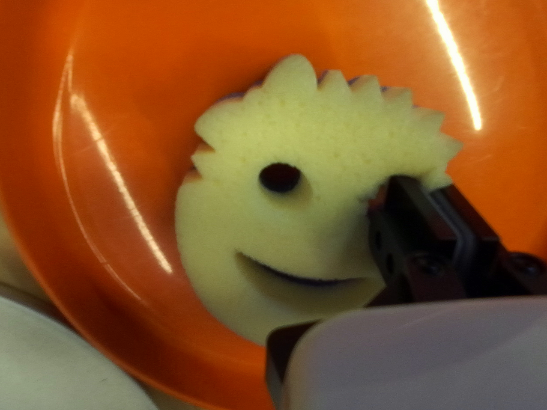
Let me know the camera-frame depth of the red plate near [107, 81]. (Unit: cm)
17.3
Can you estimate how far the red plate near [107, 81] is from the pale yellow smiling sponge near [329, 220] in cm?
10.1
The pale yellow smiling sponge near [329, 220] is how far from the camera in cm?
15.6
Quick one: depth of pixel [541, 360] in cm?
7.1
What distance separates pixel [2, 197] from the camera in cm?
15.8
